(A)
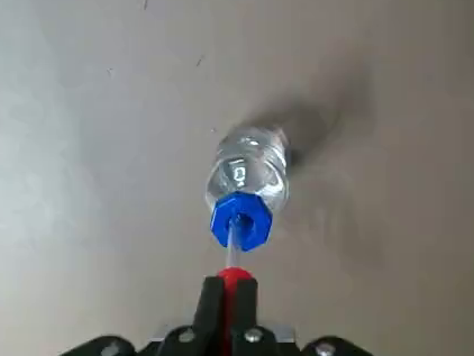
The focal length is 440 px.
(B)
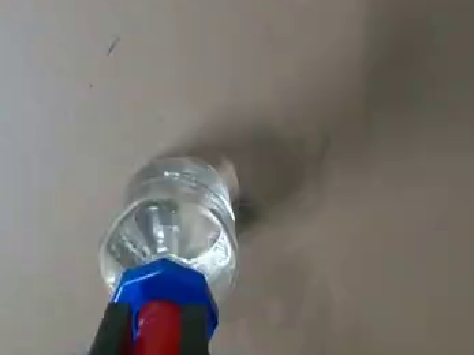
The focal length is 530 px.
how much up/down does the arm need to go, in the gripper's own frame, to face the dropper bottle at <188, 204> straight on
2.4 centimeters up
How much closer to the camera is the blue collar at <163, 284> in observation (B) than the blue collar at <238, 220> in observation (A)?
8.0 centimeters
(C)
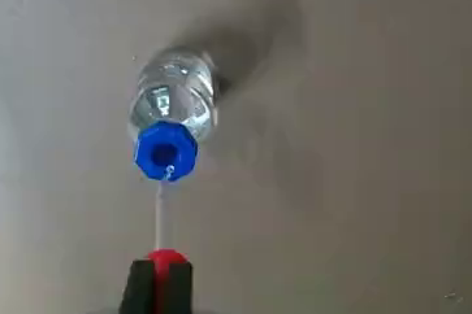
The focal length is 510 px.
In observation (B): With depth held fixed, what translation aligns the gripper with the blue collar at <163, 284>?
0.1 centimeters to the right, 1.0 centimeters up
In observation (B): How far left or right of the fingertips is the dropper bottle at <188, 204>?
0.9 centimeters to the right
